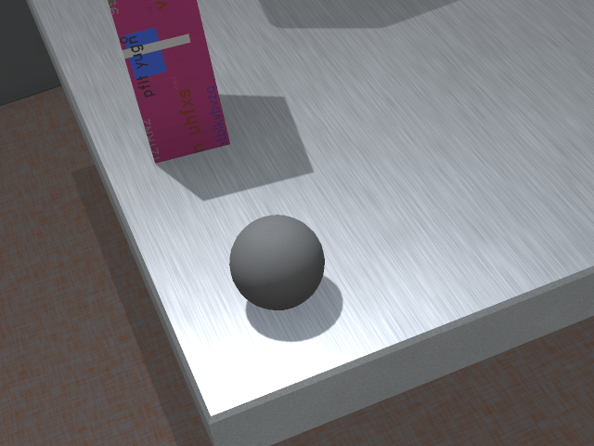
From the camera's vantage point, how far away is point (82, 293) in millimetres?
1766

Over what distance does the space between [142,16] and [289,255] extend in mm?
141

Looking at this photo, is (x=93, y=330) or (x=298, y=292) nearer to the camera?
(x=298, y=292)

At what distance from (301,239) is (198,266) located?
6.9cm

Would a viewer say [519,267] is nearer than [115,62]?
Yes

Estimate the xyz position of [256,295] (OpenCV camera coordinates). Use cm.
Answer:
(-1.6, 2.9, 48.1)

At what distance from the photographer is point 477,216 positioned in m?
0.526

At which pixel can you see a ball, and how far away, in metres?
(277, 262), 0.474 metres

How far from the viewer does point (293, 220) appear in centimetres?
48.7

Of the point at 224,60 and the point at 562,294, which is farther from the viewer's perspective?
the point at 224,60

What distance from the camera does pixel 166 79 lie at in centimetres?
56.0

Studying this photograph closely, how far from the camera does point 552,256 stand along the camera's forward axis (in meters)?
0.500

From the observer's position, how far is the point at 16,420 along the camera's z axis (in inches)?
62.82

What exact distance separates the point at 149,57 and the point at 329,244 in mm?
123

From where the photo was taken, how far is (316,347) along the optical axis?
0.482 meters

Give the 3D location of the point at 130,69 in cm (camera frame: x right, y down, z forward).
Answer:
(-7.8, -7.2, 55.2)

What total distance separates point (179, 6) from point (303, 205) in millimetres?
107

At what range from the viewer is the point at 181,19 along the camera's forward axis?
1.777 ft
